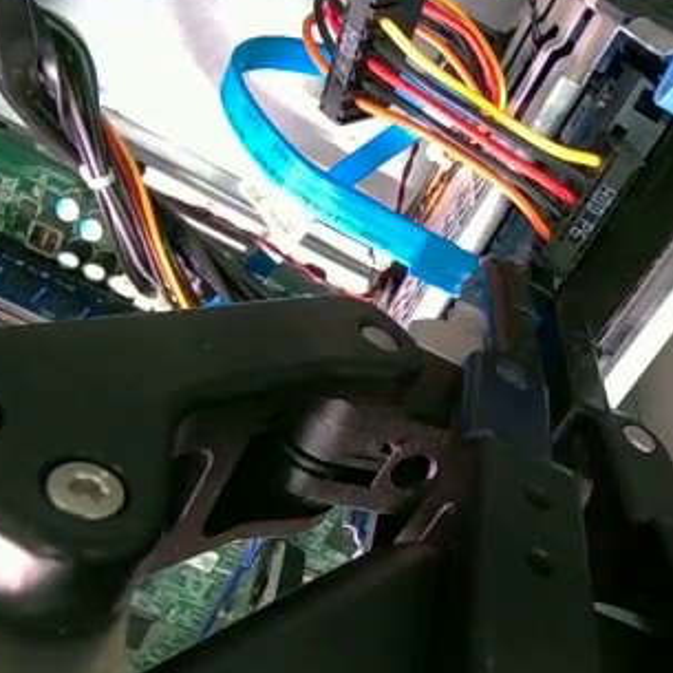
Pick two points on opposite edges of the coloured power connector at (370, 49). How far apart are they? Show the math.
Real size ≈ 1.0 cm
Edges: (339, 41), (399, 58)
Size in the image = √((399 - 339)² + (58 - 41)²) = 62 px
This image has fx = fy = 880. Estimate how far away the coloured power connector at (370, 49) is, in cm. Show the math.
Distance = focal length · real size / size in the image = 880 · 1.0 / 62 = 14.2 cm
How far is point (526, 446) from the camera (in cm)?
10.7
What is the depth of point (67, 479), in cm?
7.2
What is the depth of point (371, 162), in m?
0.25
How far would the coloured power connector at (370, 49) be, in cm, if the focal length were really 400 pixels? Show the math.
Distance = focal length · real size / size in the image = 400 · 1.0 / 62 = 6.5 cm
